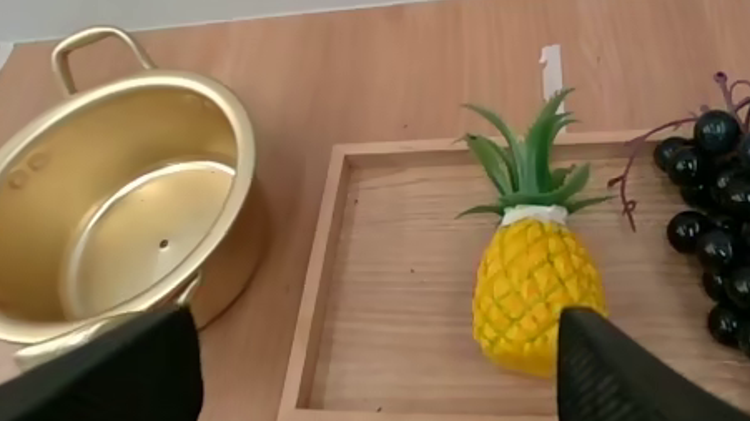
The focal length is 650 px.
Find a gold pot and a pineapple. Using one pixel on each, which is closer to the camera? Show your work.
Gold pot: pixel (118, 210), depth ≈ 40.4 cm
Pineapple: pixel (536, 268), depth ≈ 26.9 cm
Depths: 26.9 < 40.4
Answer: pineapple
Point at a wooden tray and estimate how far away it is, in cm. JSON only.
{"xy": [388, 361], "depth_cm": 31.7}
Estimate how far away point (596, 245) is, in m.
0.33
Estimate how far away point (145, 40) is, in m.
0.51
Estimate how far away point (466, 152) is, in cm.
36.8
